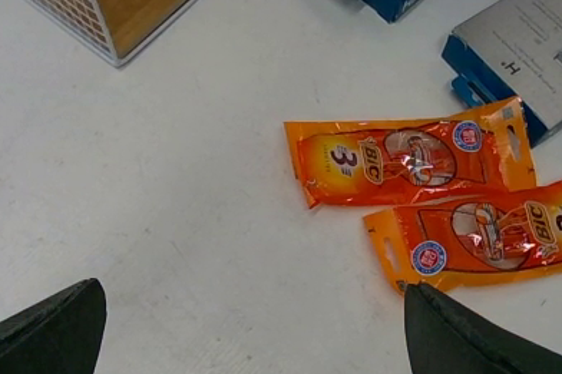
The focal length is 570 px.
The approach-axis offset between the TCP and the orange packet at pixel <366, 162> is 0.229 metres.
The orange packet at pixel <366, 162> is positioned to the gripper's right.
